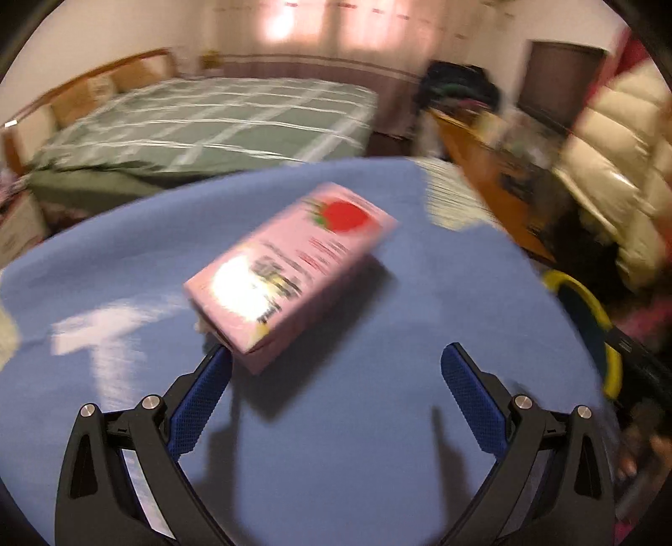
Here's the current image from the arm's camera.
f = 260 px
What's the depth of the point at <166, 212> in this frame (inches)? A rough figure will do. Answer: 6 in.
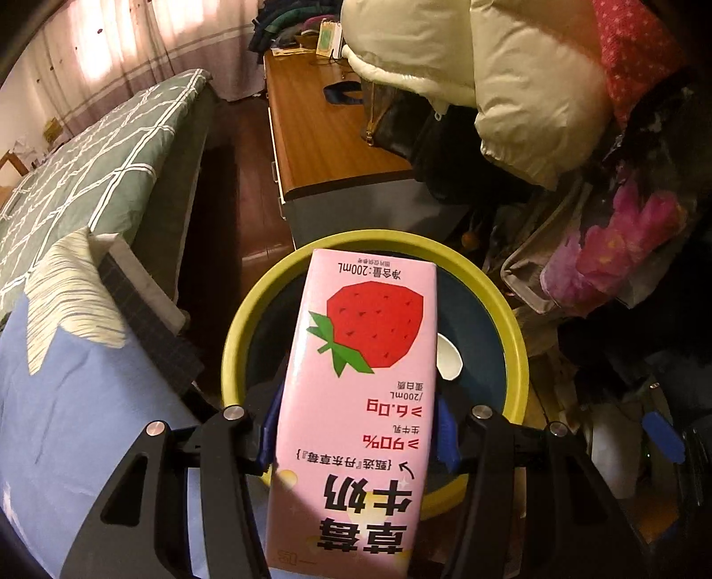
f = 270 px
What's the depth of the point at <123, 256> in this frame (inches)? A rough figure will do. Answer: 10 in.
